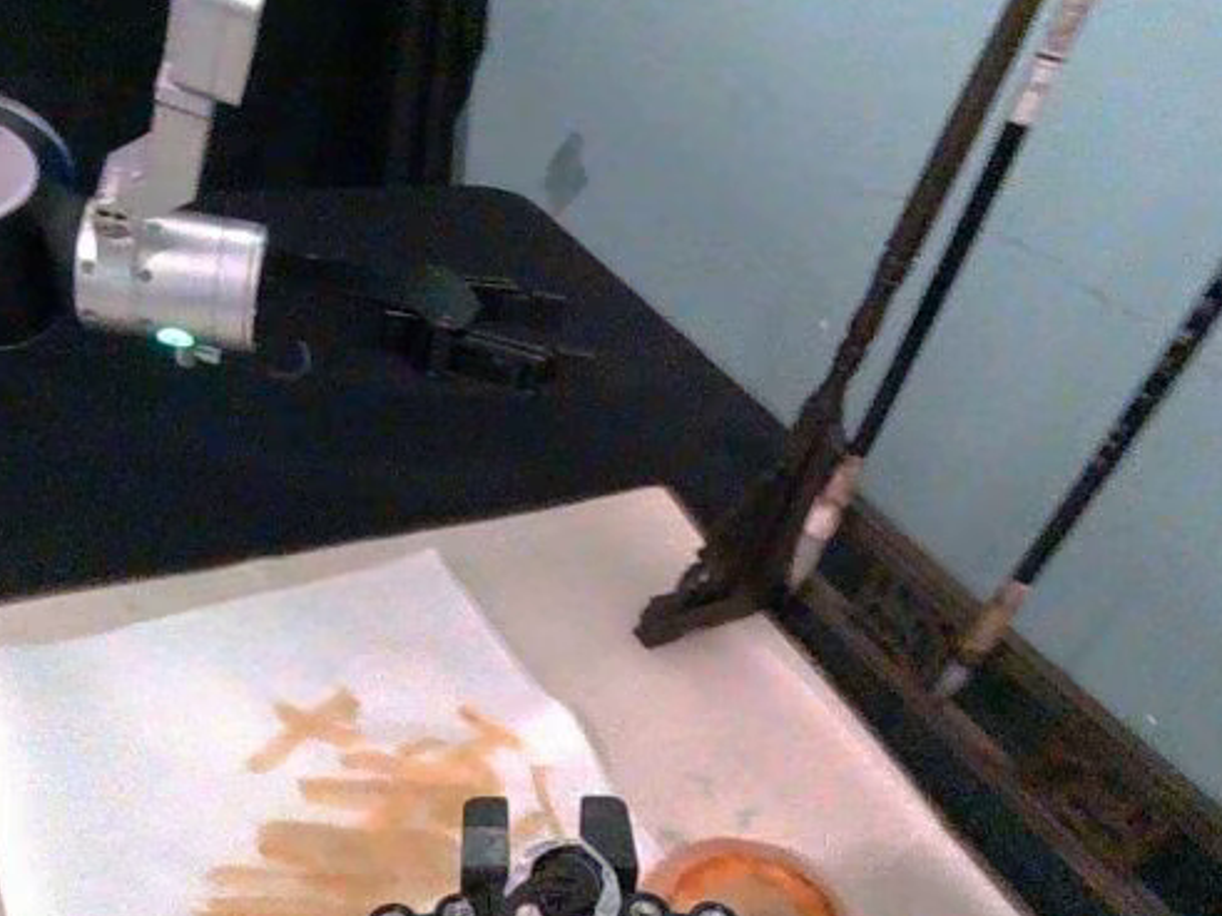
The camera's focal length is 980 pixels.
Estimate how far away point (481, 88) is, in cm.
97.9
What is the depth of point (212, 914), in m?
0.344
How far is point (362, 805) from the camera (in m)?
0.387
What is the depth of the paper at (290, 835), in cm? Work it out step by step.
Actual size ≈ 22.8 cm
Edges: (3, 900), (598, 766)
Apparent size = √((598 - 3)² + (900 - 766)²) = 610 px
Depth = focal length · actual size / apparent size = 980 · 22.8 / 610 = 36.6 cm
